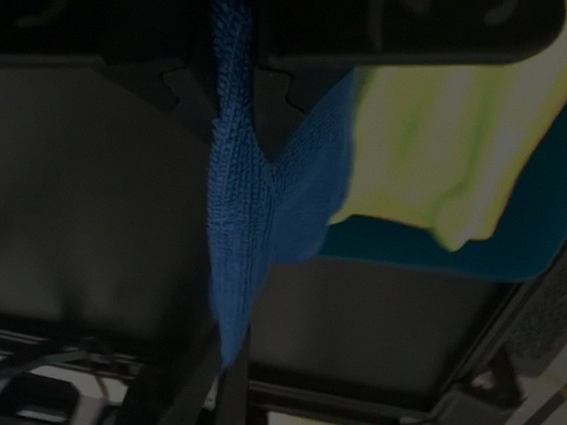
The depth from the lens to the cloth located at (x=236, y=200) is 4 inches.
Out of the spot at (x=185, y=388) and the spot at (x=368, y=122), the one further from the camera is the spot at (x=368, y=122).
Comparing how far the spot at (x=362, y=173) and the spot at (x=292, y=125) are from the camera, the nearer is the spot at (x=292, y=125).
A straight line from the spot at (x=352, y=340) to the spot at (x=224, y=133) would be 16 inches long.
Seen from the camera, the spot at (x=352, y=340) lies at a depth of 18 inches.
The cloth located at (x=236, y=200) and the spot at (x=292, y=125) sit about 1 inch from each other.
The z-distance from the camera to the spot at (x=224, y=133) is 3 inches.
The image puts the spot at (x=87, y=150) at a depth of 13 inches.
